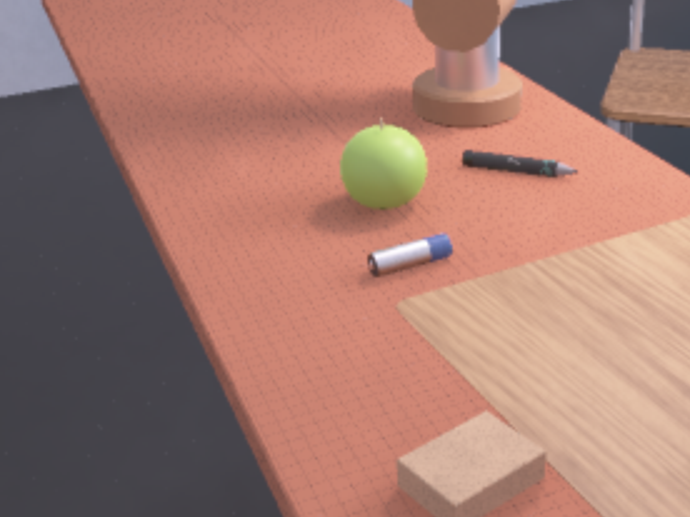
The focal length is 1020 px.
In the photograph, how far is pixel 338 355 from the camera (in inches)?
29.41

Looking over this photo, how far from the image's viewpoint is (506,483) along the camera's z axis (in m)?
0.593

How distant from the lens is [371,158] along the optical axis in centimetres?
91.0

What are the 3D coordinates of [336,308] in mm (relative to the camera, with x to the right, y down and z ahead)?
(-6, 39, 805)

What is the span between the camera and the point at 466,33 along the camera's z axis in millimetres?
1075

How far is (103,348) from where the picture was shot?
2.206 metres

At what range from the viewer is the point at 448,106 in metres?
1.110

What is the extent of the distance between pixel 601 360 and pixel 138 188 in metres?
0.509

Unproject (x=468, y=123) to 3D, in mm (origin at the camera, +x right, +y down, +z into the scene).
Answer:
(136, -148, 1114)

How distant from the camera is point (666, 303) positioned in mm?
781

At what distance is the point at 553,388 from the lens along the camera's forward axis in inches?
27.35

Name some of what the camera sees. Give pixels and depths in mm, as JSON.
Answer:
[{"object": "box", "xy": [471, 470], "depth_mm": 595}, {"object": "marker", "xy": [516, 163], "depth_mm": 1000}, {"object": "battery", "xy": [408, 256], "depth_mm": 841}]
